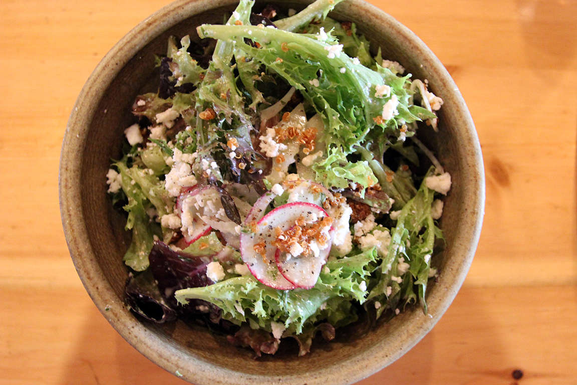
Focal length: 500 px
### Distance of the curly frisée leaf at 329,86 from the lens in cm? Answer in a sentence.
In this image, the depth of the curly frisée leaf at 329,86 is roughly 20.6cm.

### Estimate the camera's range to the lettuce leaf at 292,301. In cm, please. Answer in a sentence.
The z-distance from the camera to the lettuce leaf at 292,301 is 20.4cm.

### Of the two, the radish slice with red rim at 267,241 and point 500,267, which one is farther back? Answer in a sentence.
Depth comparison of the radish slice with red rim at 267,241 and point 500,267: the farther is point 500,267.

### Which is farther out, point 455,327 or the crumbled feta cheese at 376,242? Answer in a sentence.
In terms of distance to the camera, between point 455,327 and the crumbled feta cheese at 376,242 the larger belongs to point 455,327.

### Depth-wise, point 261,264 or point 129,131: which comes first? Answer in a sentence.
Of point 261,264 and point 129,131, the one in front from the camera's view is point 261,264.

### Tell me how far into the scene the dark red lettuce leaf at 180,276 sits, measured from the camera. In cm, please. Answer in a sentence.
From where the picture was taken, the dark red lettuce leaf at 180,276 is about 21.1cm away.

